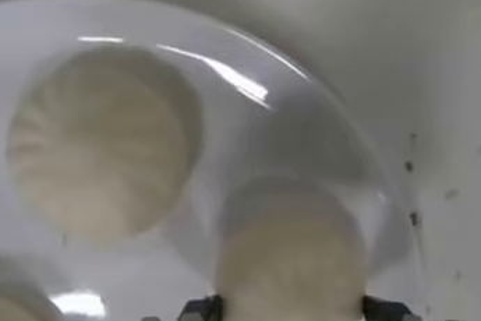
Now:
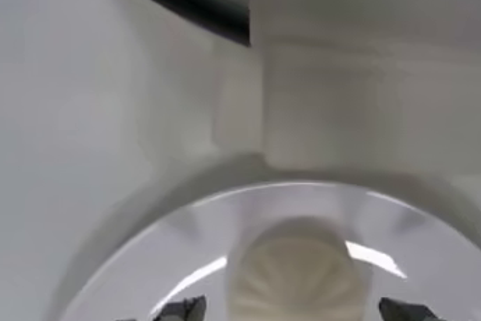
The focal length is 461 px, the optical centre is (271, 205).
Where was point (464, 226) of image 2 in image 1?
[317, 76]
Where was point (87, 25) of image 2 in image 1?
out of view
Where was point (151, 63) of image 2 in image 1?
out of view
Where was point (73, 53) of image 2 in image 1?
out of view
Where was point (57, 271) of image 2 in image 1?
out of view
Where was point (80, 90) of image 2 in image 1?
out of view
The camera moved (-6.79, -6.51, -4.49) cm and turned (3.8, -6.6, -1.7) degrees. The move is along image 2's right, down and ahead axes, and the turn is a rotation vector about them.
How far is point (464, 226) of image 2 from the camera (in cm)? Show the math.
Same point in image 1: (317, 76)
Lens distortion: small
Without the rotation = (317, 76) rotated by (-3.8, 6.6, 1.7) degrees = (374, 109)
Shift in y = 109 − 226 = -117 px
Pixels from centre = 109 − 205 = -96 px
Depth = (focal length × move down − pixels from centre × move ahead) ÷ shift = (461 × (-6.51) − (-96) × (-4.49)) ÷ (-117) = (-3001.11 − 431.04) ÷ (-117) = -3432.15 ÷ (-117) = 29.3 cm
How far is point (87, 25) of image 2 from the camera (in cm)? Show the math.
Same point in image 1: out of view, so can't triangulate
Estimated depth ≈ 28.3 cm
